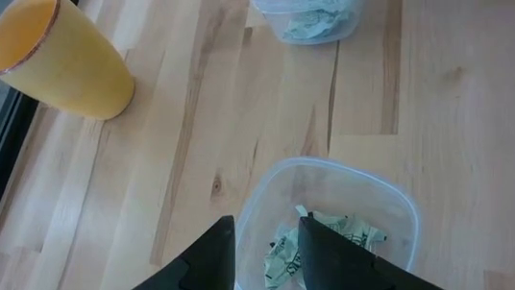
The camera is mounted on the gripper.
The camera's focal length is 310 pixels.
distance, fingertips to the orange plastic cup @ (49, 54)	9 inches
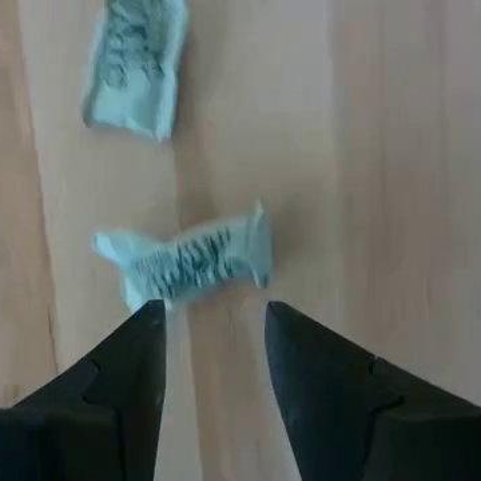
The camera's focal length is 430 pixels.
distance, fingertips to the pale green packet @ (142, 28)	3 inches
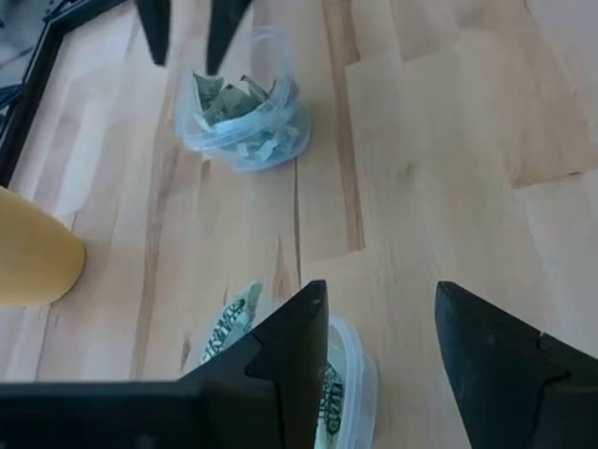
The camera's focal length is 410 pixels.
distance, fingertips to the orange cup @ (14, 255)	12 inches
